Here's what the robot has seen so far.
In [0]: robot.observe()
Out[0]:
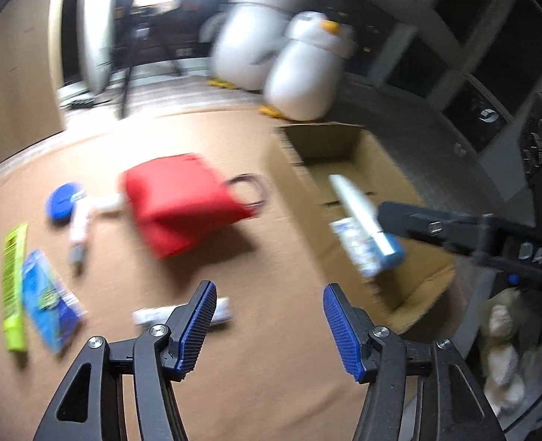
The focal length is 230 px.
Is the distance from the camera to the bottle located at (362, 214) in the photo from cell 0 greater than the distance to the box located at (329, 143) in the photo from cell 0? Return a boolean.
false
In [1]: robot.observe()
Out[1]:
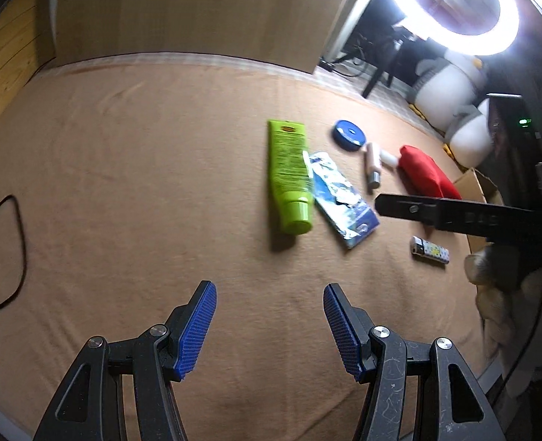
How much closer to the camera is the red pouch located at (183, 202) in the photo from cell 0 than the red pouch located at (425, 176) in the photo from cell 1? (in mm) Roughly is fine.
74
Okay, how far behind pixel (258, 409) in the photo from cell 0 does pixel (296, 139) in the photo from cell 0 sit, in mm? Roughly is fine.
136
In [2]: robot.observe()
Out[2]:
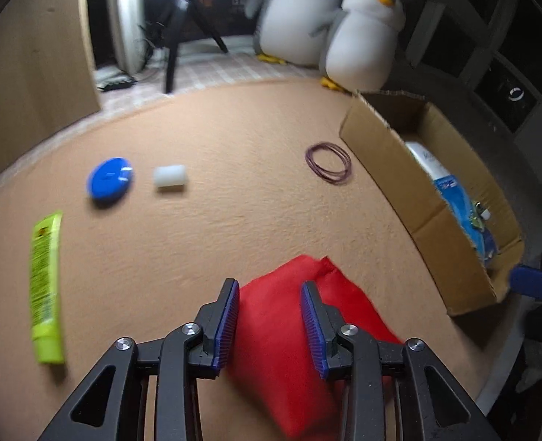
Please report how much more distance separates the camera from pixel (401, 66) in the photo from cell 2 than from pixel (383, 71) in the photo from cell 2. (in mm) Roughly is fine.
290
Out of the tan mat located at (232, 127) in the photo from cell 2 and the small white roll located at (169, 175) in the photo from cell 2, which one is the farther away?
tan mat
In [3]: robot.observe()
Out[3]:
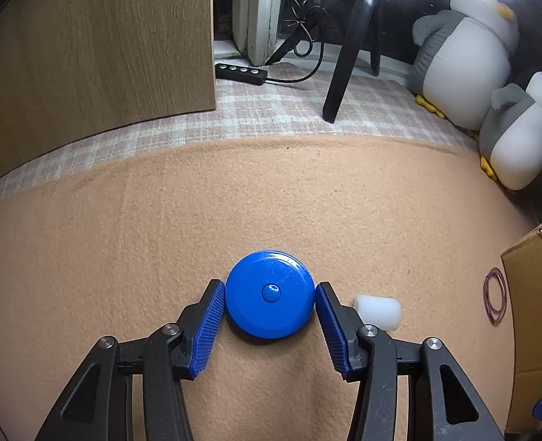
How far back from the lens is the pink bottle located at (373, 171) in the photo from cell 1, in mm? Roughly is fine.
264
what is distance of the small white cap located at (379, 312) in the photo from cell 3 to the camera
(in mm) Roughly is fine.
118
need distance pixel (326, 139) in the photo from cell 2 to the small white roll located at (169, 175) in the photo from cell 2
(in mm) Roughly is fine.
181
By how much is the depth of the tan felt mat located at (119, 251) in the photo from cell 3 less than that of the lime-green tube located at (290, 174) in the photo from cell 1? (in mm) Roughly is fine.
89
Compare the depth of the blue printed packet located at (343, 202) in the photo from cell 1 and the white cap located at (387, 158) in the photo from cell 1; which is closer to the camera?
blue printed packet
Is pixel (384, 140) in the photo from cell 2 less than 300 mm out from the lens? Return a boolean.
true
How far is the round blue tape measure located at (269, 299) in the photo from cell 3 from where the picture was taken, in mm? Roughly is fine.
115
